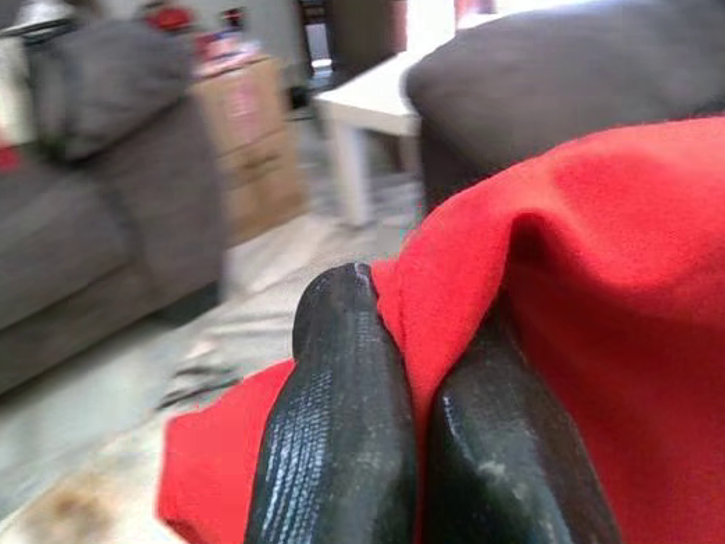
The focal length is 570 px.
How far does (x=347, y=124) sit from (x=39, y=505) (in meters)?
0.879

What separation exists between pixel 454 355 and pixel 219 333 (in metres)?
1.119

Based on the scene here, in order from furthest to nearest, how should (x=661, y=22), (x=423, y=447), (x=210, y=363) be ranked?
1. (x=210, y=363)
2. (x=661, y=22)
3. (x=423, y=447)

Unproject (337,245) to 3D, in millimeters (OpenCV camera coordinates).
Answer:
(-59, -62, 1314)

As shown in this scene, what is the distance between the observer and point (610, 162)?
0.218 ft

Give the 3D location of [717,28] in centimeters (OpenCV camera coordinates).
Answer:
(54.8, -37.7, 85.0)

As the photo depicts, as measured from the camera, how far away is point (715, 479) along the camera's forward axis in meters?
0.081

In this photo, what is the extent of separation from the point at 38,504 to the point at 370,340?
1.027 m

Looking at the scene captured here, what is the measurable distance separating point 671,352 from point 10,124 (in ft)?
3.551

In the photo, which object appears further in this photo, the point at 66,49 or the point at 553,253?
the point at 66,49

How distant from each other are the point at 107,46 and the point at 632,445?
3.255 feet

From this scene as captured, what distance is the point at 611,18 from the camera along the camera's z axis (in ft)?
2.588

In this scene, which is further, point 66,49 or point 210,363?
point 210,363

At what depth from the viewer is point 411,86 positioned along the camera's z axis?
69.9cm

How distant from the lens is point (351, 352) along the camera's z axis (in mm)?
62

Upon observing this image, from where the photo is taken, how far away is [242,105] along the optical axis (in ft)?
3.979

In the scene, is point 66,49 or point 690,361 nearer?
point 690,361

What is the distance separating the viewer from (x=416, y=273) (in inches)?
2.66

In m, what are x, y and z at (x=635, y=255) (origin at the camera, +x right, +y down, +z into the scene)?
(0.031, -0.002, 0.063)

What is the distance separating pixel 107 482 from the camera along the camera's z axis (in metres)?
0.899

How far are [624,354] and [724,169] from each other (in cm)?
2.6

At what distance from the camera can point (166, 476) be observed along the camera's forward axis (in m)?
0.101

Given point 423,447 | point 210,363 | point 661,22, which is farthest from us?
point 210,363
